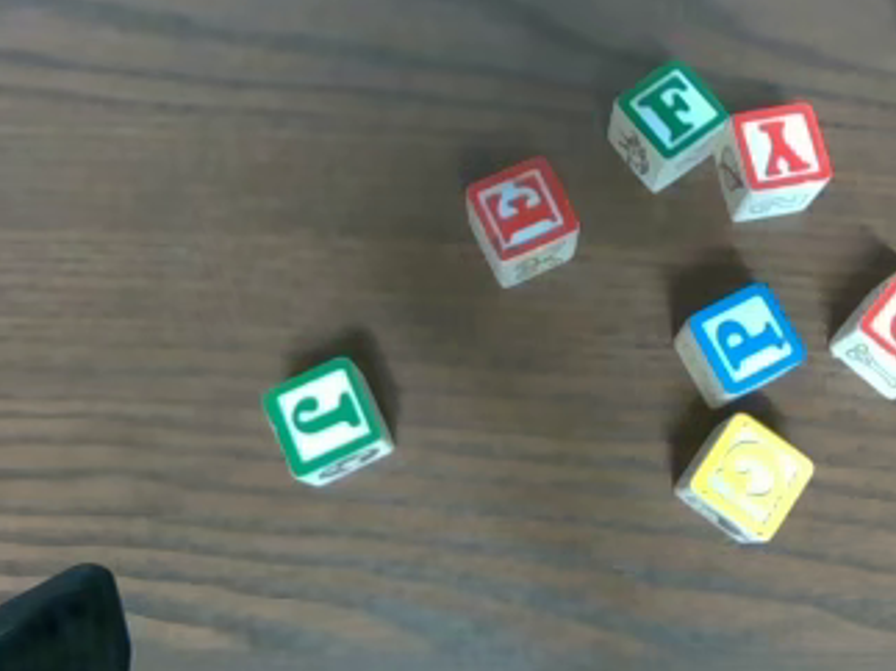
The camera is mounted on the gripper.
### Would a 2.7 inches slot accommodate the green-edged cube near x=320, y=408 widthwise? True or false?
true

